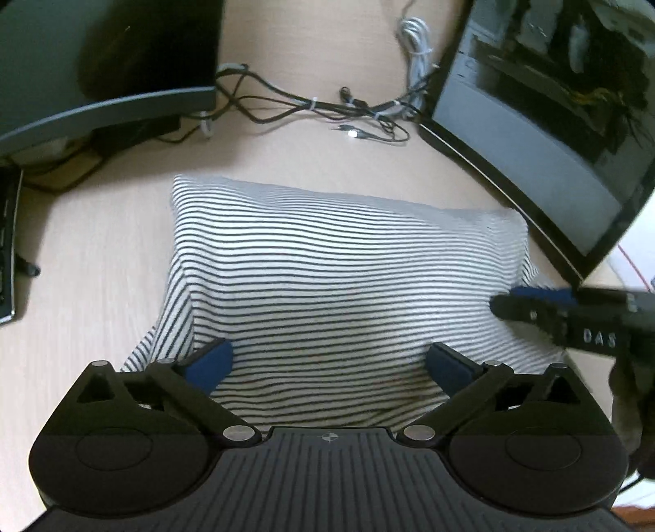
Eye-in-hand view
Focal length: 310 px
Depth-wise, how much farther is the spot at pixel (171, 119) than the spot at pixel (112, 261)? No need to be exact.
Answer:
about 11 cm
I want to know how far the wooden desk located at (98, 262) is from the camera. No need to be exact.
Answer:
about 17 cm
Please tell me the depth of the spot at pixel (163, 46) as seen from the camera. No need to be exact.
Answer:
about 14 cm
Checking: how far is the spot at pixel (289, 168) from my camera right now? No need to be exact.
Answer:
about 29 cm
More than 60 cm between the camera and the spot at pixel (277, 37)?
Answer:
no
